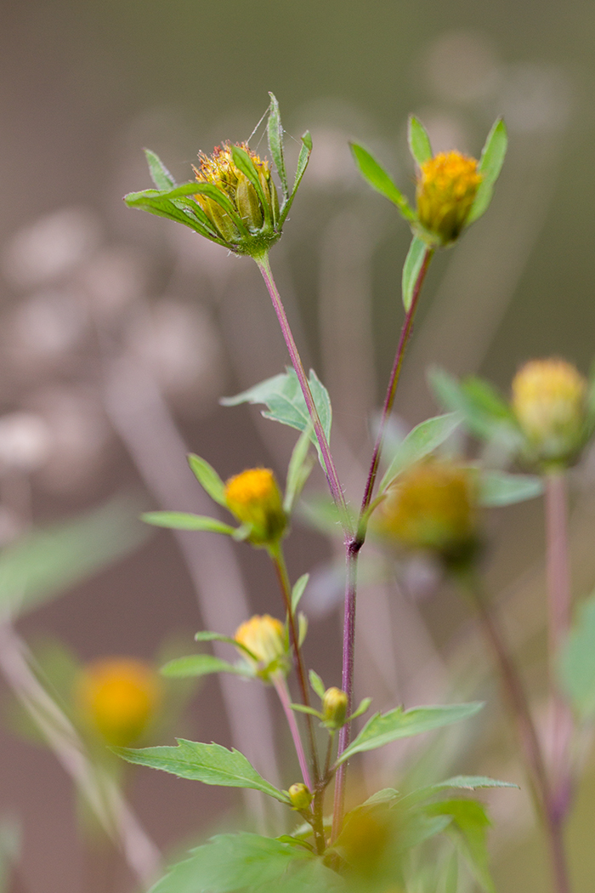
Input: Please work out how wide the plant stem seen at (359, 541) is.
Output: Around 0.2 centimeters across.
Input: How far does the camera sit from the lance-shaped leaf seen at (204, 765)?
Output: Its depth is about 14.6 centimeters.
